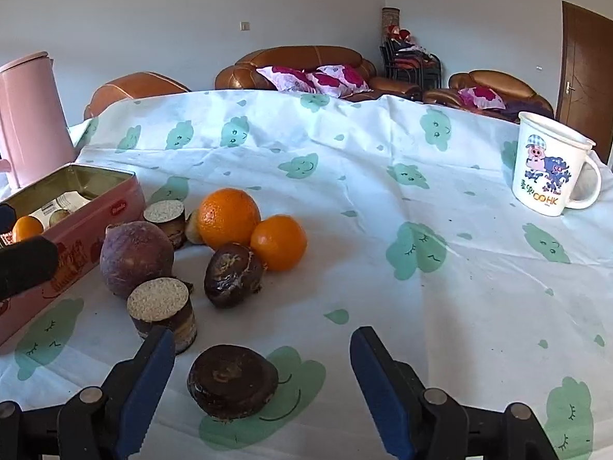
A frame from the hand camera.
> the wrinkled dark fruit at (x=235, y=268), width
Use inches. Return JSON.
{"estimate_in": 1.4}
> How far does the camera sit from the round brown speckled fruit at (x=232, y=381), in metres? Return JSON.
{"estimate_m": 0.122}
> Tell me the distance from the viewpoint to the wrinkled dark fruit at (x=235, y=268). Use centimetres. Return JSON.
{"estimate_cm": 17.6}
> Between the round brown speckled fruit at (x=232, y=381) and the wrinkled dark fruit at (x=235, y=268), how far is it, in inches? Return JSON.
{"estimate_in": 2.7}
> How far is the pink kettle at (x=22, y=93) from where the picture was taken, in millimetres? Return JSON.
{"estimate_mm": 348}
